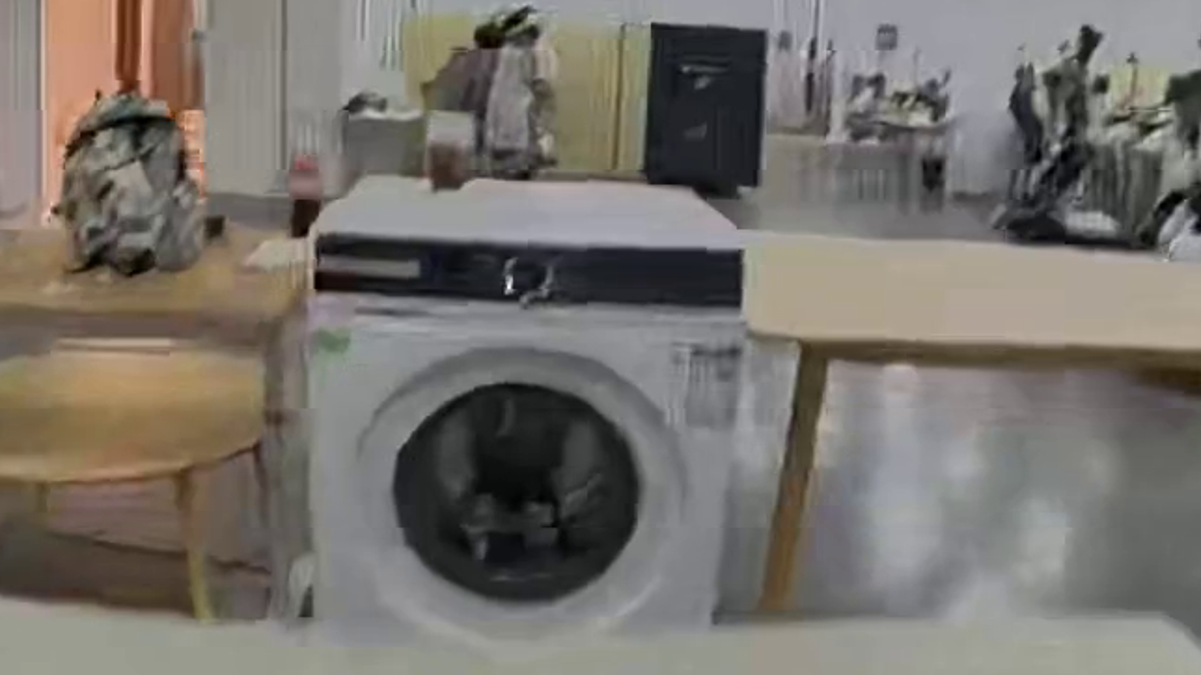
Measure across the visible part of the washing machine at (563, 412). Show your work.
Physical span ≈ 58.5 cm
Edges: (307, 408), (734, 416)
Span in the image = √((734 − 307)² + (416 − 408)²) = 427 px
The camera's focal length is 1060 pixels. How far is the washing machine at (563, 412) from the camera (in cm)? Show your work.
Distance = focal length × physical span ÷ span in the image = 1060 × 58.5 ÷ 427 = 145.2 cm
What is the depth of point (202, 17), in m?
6.215
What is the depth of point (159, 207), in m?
1.625
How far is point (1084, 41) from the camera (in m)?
5.665
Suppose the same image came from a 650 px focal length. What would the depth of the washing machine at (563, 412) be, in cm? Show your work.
Distance = focal length × physical span ÷ span in the image = 650 × 58.5 ÷ 427 = 89.1 cm
